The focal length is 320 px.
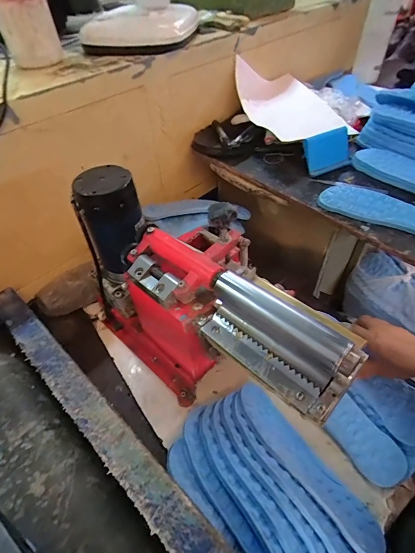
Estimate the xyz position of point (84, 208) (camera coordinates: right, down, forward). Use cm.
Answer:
(-18.4, -10.2, 47.6)

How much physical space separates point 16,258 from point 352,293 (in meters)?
0.896

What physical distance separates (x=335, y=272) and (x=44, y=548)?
0.931 meters

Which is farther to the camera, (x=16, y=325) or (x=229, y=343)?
(x=16, y=325)

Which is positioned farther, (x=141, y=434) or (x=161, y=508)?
(x=141, y=434)

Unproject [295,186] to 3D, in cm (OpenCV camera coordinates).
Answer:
(17.3, -17.6, 62.5)

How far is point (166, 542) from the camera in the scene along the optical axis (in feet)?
1.068

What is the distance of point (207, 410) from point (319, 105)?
0.735 metres

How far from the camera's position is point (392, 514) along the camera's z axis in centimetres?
42.3

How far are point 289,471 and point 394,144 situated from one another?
65.1cm

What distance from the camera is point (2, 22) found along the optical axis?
0.519 meters

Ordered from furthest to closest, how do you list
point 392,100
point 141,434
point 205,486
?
point 392,100 → point 141,434 → point 205,486

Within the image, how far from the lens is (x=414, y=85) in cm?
65.5

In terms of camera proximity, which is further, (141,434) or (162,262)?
(141,434)

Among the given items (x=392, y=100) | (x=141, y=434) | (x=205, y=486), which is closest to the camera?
(x=205, y=486)

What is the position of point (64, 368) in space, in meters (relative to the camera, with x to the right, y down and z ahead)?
(-0.207, 0.134, 0.460)

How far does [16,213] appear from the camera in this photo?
0.542 metres

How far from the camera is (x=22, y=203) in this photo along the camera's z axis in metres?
0.538

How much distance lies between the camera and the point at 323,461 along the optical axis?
1.507ft

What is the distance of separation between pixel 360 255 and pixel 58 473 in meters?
0.903

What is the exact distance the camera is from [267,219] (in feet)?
2.651

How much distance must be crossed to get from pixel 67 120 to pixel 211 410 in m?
0.524

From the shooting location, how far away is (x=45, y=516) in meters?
0.349
